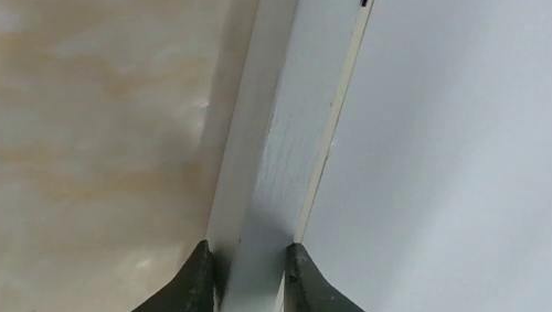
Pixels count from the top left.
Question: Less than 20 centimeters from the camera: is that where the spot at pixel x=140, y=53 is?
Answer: yes

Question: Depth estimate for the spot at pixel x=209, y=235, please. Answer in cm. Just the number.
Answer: 14.8

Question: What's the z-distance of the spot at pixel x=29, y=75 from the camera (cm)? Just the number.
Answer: 11.9

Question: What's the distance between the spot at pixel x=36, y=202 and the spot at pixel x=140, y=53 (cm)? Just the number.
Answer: 5.0

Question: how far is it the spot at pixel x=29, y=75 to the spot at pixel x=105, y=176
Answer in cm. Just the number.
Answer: 3.3

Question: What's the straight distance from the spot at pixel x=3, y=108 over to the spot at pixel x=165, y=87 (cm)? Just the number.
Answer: 4.2

